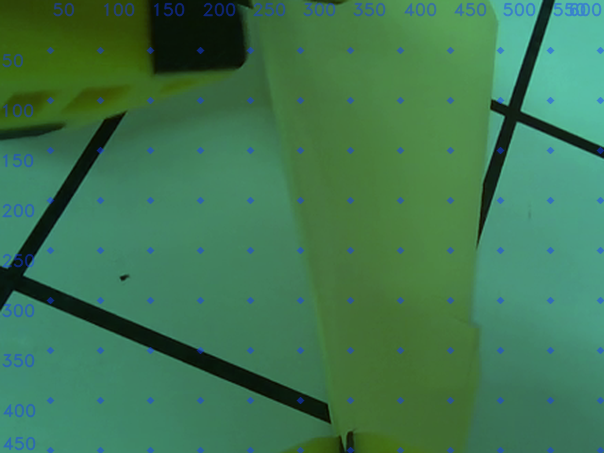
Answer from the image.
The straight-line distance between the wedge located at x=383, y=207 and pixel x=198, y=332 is 56 millimeters.
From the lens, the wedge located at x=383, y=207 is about 141 millimeters away.
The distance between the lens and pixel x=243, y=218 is 140 millimeters.
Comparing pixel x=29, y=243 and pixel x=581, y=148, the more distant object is pixel x=581, y=148.
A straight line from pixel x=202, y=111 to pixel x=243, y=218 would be 33 millimeters long.
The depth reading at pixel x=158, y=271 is 133 millimeters.
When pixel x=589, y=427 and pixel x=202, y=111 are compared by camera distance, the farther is pixel x=202, y=111.
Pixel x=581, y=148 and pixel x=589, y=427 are 80 millimeters apart.
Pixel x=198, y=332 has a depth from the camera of 128 millimeters.
